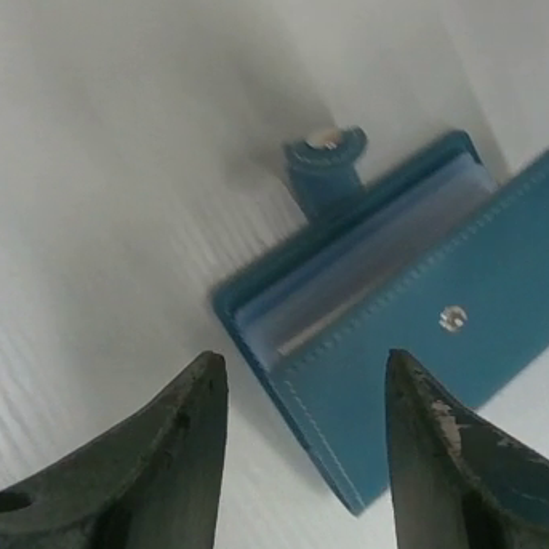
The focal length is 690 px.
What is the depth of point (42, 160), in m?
0.189
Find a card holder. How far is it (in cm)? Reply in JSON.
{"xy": [464, 295], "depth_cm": 19.1}
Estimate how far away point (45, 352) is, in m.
0.190
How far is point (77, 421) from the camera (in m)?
0.193
